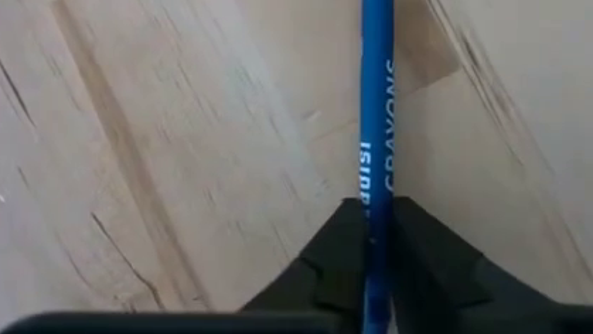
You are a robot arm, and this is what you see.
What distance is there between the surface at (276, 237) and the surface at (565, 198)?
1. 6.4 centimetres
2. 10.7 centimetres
1

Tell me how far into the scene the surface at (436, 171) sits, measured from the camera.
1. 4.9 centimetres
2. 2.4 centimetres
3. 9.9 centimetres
3

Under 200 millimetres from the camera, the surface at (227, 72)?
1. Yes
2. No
1

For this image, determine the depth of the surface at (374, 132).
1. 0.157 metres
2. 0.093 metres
2

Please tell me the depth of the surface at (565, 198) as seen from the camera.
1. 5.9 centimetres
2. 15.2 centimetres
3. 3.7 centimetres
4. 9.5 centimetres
4

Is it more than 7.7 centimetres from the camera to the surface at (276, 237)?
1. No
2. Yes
2

